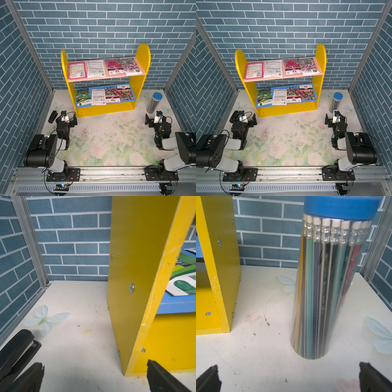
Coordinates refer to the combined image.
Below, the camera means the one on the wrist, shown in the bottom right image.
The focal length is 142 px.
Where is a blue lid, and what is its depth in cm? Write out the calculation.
Pixel: (342, 206)
Opposite edges: (304, 204), (377, 209)
Span in pixels = √((377 − 304)² + (209 − 204)²) = 73 px
True span ≈ 6.1 cm
Distance = focal length × true span / span in pixels = 142 × 6.1 / 73 = 11.9 cm
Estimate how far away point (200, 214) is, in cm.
15.6
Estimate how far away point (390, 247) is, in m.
0.417
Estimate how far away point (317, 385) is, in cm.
19.8
